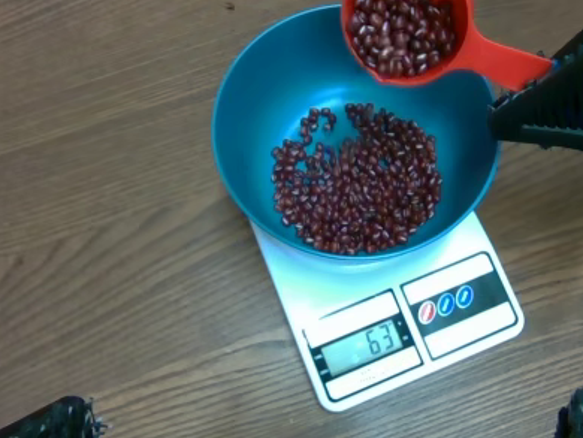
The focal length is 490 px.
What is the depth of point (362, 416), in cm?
33.2
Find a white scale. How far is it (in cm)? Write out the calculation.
Pixel: (395, 317)
Opposite edges: (289, 321), (489, 242)
Size in the image = sqrt((489 - 289)^2 + (321 - 242)^2) = 215 px
Actual size ≈ 15.1 cm
Distance from the camera = focal length * actual size / size in the image = 490 * 15.1 / 215 = 34.4 cm
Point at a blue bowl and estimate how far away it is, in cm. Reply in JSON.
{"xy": [295, 72], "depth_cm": 33.0}
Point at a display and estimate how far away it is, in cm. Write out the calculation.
Pixel: (371, 343)
Opposite edges: (327, 362), (397, 332)
Size in the image = sqrt((397 - 327)^2 + (362 - 332)^2) = 76 px
Actual size ≈ 5.1 cm
Distance from the camera = focal length * actual size / size in the image = 490 * 5.1 / 76 = 32.9 cm
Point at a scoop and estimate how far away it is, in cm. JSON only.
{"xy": [511, 66], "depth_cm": 23.1}
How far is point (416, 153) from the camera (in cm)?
33.7
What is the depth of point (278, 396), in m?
0.34
